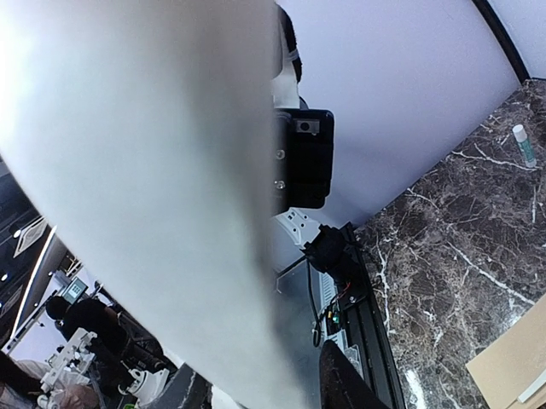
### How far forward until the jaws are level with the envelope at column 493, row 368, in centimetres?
7.7 centimetres ahead.

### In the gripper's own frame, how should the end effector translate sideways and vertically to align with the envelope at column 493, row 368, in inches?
The gripper should go 11.4 inches to the right and 8.2 inches down.

